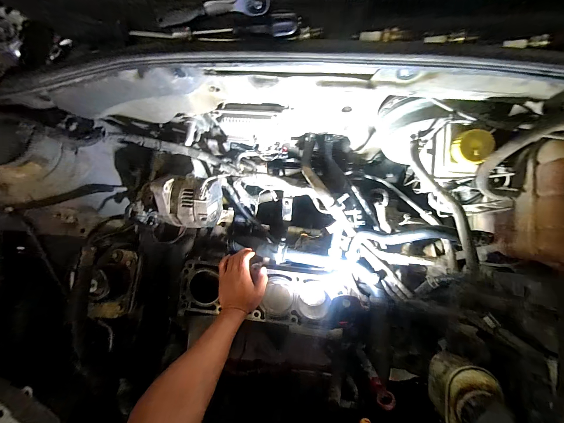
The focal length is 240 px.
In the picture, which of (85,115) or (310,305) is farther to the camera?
(310,305)

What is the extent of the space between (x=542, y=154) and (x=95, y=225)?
903 mm

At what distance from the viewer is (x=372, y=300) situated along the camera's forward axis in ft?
1.900

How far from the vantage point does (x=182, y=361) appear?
14.63 inches

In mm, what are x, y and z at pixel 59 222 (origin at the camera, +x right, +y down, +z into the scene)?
(-508, 26, 549)

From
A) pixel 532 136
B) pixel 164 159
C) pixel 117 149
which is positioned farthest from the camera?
pixel 164 159

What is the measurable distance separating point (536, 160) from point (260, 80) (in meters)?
0.434

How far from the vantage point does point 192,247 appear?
2.138 feet

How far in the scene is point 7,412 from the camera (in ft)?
1.485

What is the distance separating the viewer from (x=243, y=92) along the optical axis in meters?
0.519

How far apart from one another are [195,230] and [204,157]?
0.211 meters

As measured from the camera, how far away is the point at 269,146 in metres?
0.667

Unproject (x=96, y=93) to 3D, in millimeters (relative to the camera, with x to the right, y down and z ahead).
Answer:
(-323, -205, 417)

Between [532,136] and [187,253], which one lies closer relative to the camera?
[532,136]

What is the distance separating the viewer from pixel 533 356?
14.69 inches

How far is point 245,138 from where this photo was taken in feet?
2.068

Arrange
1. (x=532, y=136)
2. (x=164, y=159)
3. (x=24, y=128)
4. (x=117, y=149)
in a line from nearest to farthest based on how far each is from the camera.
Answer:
(x=532, y=136) < (x=24, y=128) < (x=117, y=149) < (x=164, y=159)

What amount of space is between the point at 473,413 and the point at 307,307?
359mm

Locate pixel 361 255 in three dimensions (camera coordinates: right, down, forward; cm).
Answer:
(19.9, 11.1, 60.3)

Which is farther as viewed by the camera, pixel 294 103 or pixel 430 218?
pixel 294 103

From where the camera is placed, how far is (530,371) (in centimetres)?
37.6

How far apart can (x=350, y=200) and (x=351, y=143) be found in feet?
0.529

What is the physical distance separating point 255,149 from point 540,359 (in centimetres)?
68.2
